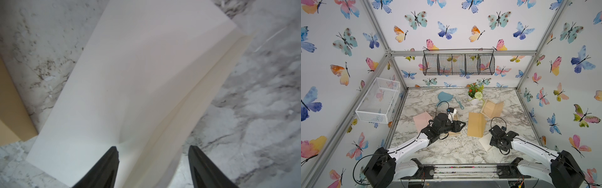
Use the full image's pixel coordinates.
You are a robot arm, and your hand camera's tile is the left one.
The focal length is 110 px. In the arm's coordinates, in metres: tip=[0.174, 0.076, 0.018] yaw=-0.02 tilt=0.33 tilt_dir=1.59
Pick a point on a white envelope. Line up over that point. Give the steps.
White envelope: pixel (138, 73)
Spot straight below the gripper: (152, 144)
Error right in the picture ≈ -0.012 m
Error up in the picture ≈ 0.068 m
Picture right, in the arm's axes = (cos(yaw), sin(yaw)) = (cos(-0.02), sin(-0.02)) = (1.000, -0.020)
Picture up, in the arm's axes = (-sin(yaw), cos(yaw)) = (0.020, 1.000)
Move = error right * picture right + error up * picture up = -0.012 * (1.000, -0.020) + 0.068 * (0.020, 1.000) = (-0.011, 0.068) m
Goal = tip + move = (0.174, 0.076) + (-0.011, 0.068) = (0.163, 0.144) m
Length of the move = sqrt((-0.011)^2 + 0.068^2) = 0.069 m
Lined up before moving (within 0.02 m)? 0.069 >= 0.02, so no
